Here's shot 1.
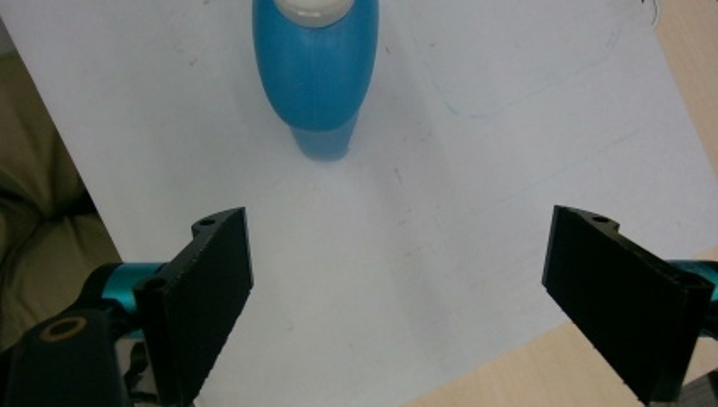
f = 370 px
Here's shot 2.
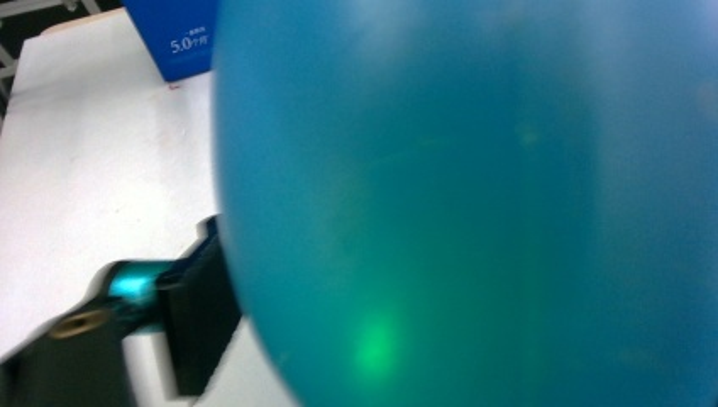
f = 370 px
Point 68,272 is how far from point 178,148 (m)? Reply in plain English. Around 0.111 m.
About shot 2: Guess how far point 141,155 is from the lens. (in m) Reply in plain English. The camera is 0.281 m from point 141,155.
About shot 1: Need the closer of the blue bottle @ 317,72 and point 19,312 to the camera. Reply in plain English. The blue bottle @ 317,72 is nearer the lens.
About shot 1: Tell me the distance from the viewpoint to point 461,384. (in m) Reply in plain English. Estimated at 0.319 m.
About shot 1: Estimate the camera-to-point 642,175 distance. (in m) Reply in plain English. The camera is 0.327 m from point 642,175.
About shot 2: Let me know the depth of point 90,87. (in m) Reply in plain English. I'd estimate 0.354 m.
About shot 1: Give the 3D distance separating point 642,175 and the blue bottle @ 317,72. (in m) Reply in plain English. It's about 0.328 m.
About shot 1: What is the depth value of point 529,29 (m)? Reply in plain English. Maybe 0.321 m.
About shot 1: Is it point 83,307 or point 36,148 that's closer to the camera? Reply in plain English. Point 83,307 is in front.
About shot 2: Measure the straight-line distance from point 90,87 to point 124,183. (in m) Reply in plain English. They're about 0.164 m apart.
